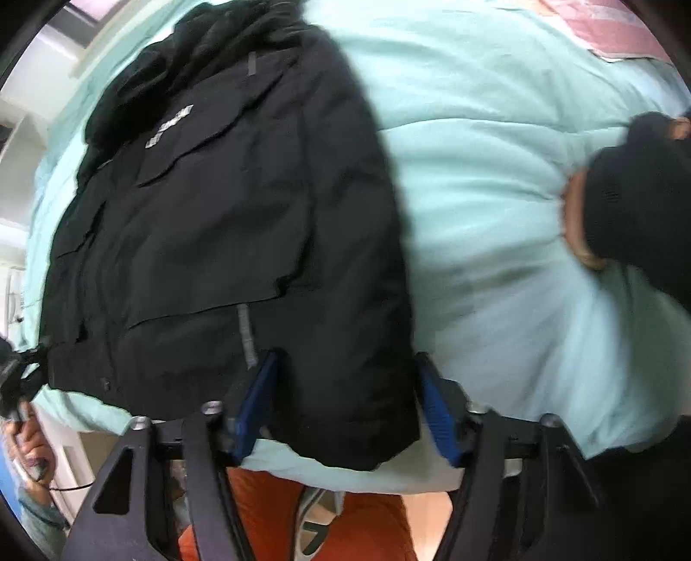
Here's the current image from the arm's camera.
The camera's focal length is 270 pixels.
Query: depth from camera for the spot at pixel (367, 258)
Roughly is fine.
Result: Approximately 11 cm.
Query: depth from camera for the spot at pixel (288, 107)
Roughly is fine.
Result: Approximately 14 cm.
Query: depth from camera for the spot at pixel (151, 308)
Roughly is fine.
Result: Approximately 14 cm.
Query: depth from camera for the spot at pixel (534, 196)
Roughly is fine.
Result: Approximately 11 cm.
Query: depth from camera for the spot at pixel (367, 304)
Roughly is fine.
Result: Approximately 10 cm.
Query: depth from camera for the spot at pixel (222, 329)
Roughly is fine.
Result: Approximately 12 cm.
